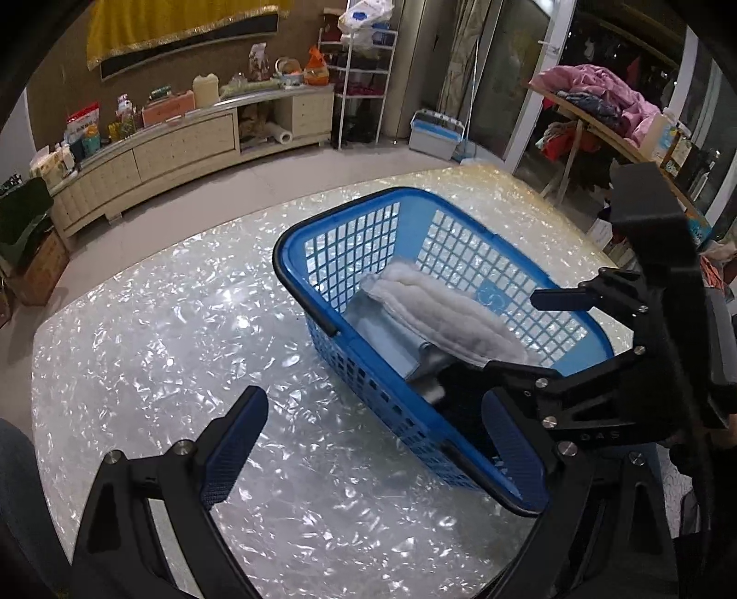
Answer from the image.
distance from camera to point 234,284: 13.0 inches
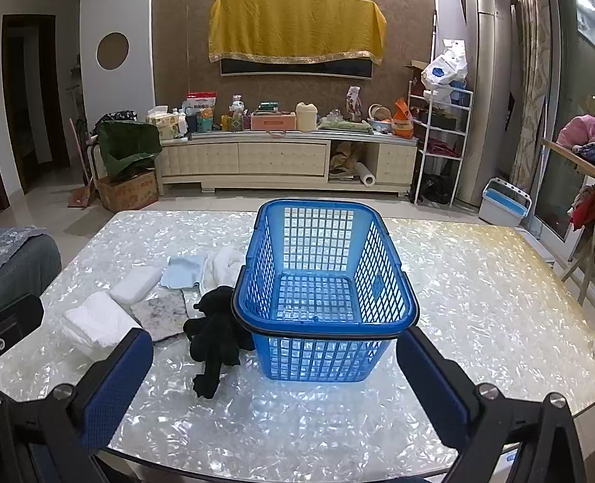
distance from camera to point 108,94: 66.9 inches
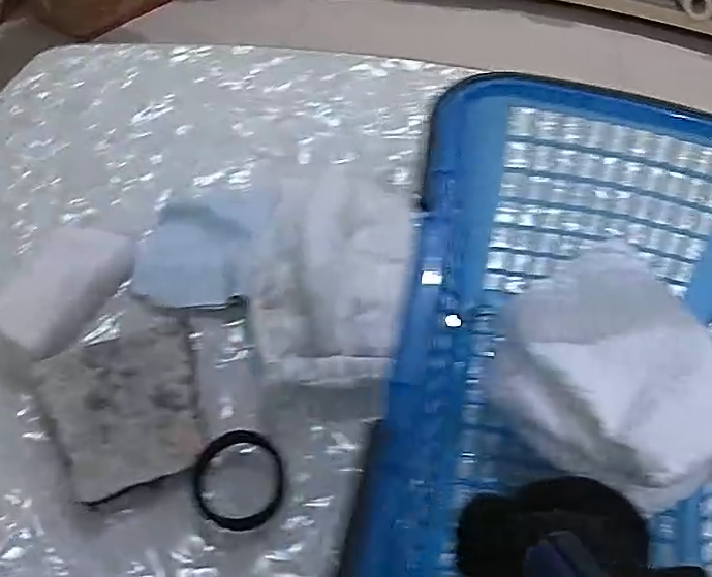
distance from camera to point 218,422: 12.2 inches
